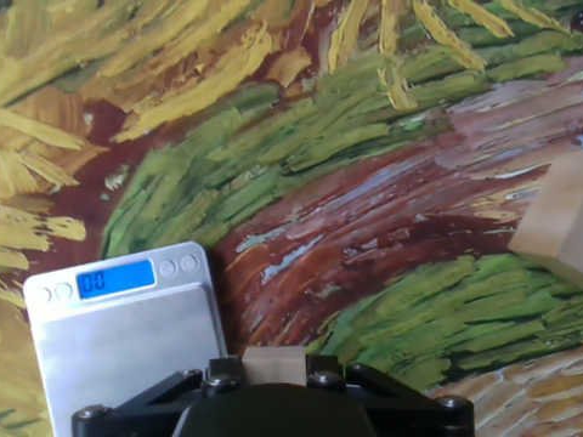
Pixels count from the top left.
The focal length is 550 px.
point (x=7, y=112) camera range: 31.8 cm.
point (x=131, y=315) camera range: 30.6 cm.
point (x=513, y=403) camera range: 31.4 cm.
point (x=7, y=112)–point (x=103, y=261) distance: 10.5 cm.
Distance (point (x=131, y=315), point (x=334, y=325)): 11.5 cm.
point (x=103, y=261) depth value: 31.0 cm.
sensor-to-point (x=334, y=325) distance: 31.6 cm.
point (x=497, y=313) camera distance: 31.3 cm.
